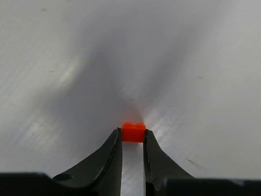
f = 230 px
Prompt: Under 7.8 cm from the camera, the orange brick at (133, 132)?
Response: No.

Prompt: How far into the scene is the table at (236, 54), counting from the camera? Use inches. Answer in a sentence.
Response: The table at (236, 54) is at a depth of 6 in.

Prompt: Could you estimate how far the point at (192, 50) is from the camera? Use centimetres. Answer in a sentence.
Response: From where the picture was taken, the point at (192, 50) is about 15 cm away.

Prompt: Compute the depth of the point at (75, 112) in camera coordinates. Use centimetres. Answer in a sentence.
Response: From the lens, the point at (75, 112) is about 15 cm away.

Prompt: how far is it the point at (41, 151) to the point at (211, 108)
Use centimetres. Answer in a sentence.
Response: The point at (211, 108) lies at a distance from the point at (41, 151) of about 12 cm.

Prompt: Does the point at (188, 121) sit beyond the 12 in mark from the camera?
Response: No.

